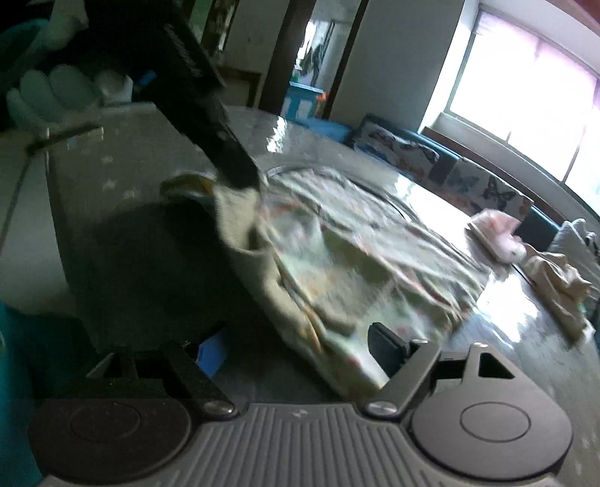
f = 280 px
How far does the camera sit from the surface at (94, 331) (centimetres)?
14.0 cm.
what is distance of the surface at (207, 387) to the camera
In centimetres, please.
6.3 cm.
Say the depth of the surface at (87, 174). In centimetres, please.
28.0 cm.
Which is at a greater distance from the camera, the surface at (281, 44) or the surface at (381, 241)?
The surface at (281, 44).
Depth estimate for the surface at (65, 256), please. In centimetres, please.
17.5 cm.
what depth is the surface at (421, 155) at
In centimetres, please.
169.1 cm.
